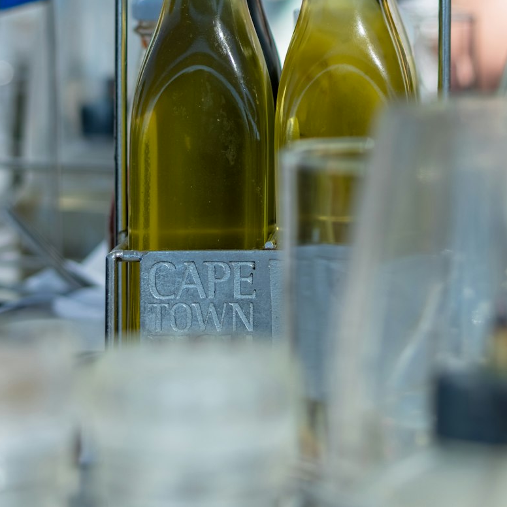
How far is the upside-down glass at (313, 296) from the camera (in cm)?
96.0
